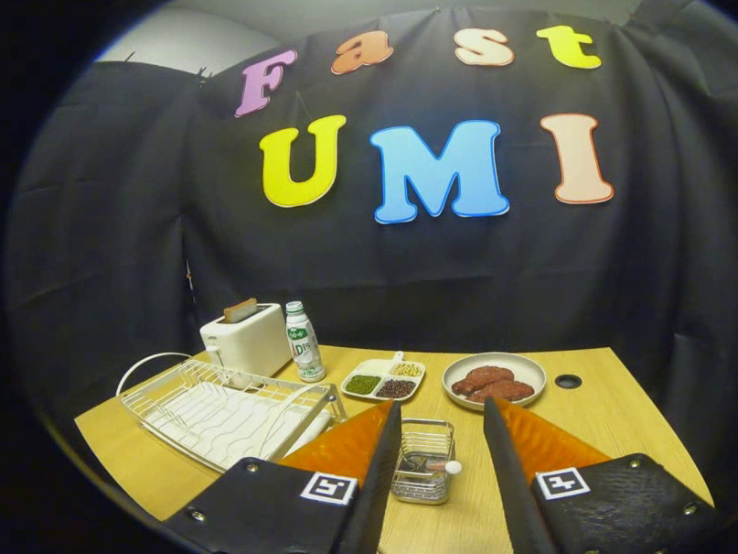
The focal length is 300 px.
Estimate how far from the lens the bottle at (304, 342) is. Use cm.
61.6 cm
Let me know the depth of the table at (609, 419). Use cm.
31.2 cm
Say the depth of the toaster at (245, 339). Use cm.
59.8 cm
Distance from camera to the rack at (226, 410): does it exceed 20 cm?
Yes
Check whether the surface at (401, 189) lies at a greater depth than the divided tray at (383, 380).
Yes
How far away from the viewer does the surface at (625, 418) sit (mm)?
297 mm
